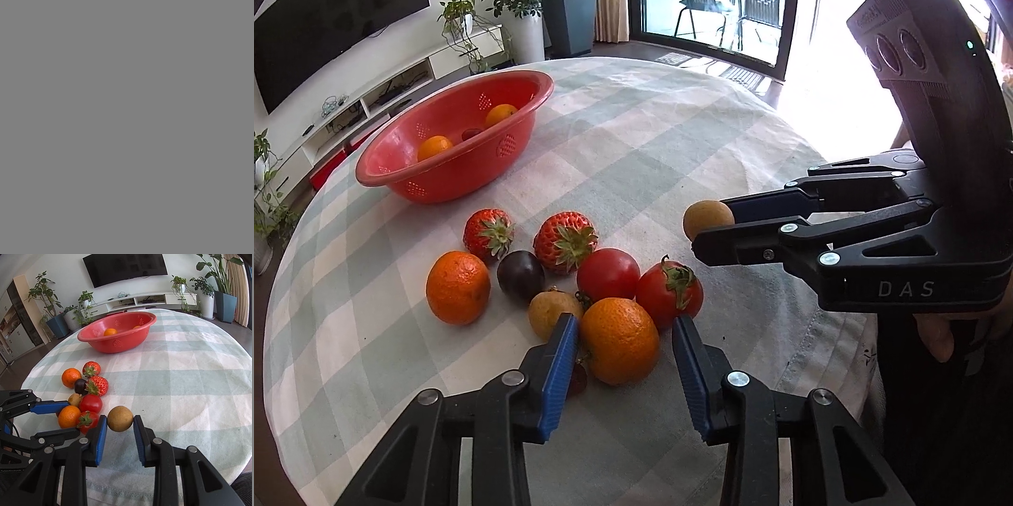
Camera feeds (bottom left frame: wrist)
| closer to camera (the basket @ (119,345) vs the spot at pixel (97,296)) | basket @ (119,345) |
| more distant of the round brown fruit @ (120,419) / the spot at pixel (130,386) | spot at pixel (130,386) |
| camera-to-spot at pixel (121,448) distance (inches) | 4.7 |
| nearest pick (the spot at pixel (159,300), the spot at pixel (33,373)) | spot at pixel (33,373) |
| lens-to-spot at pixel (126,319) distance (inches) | 13.0 |
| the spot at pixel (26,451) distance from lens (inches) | 2.7 |
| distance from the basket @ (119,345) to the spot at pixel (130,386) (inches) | 3.6 |
